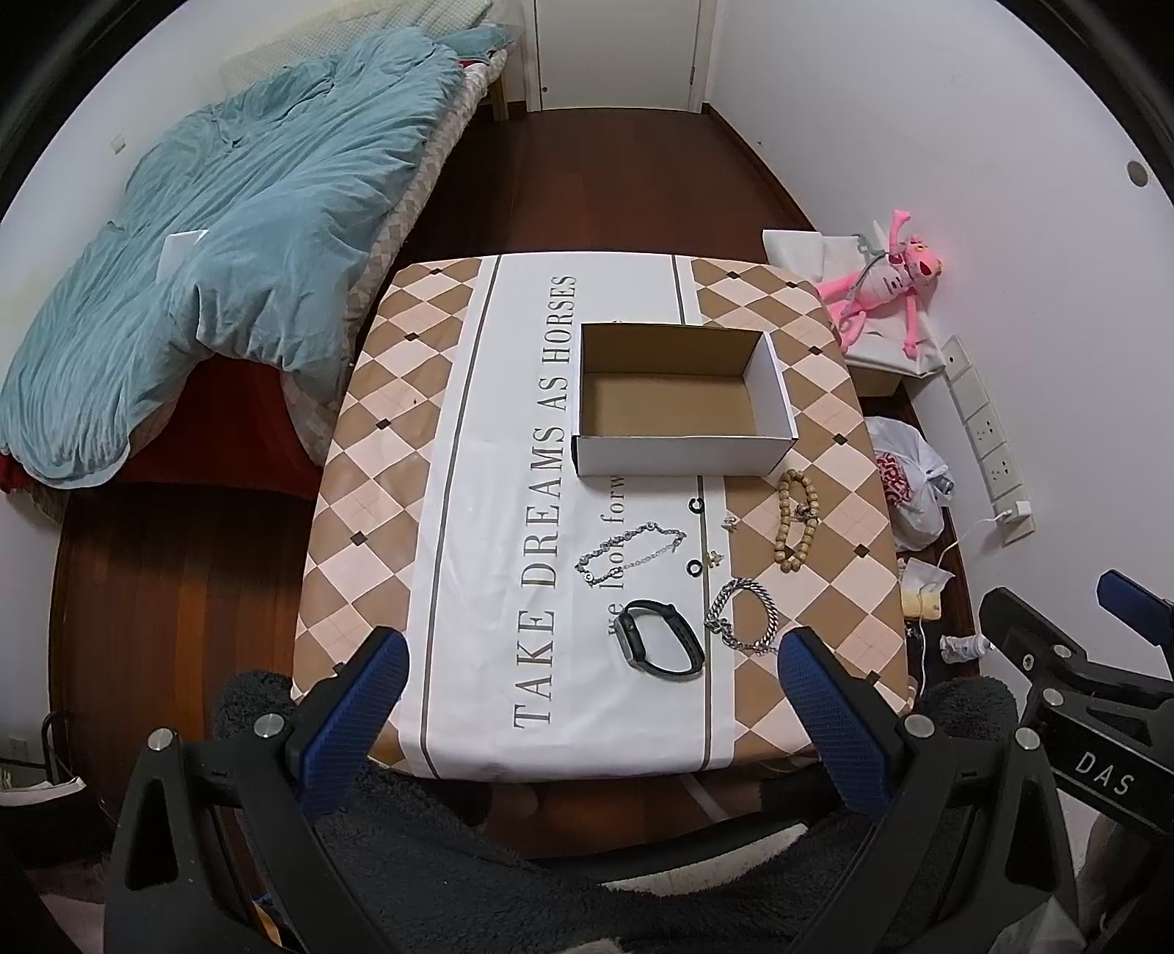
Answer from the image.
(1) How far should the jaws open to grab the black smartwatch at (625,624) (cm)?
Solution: 5.5
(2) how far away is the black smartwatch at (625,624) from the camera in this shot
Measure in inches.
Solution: 13.6
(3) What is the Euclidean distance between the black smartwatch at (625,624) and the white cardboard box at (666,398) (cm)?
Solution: 21.6
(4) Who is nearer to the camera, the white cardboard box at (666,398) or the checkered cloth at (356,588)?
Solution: checkered cloth
